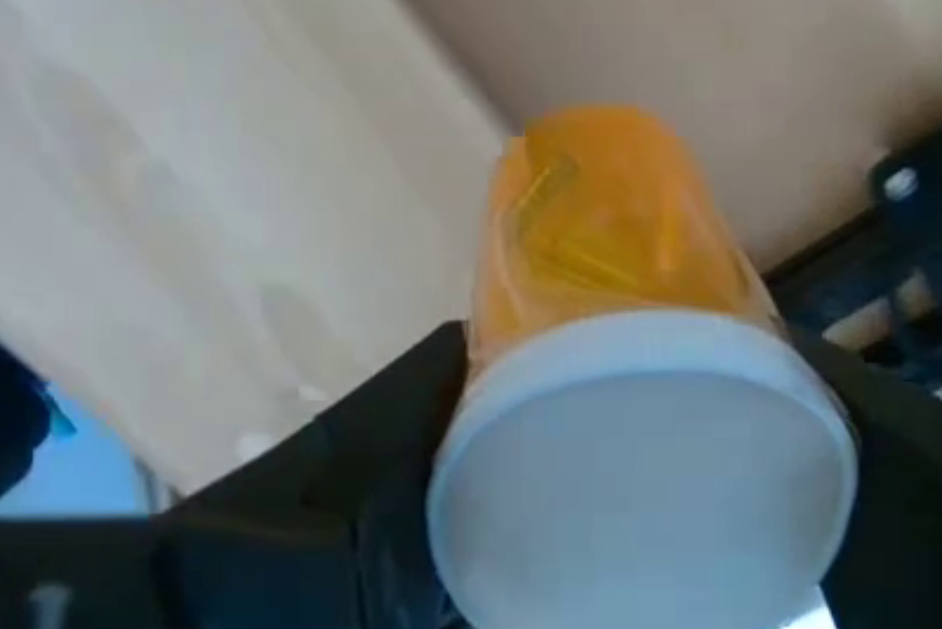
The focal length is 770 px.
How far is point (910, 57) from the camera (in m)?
0.27
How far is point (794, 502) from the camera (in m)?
0.08
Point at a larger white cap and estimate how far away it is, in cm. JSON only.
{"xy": [644, 491], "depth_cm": 7.4}
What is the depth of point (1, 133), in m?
0.25
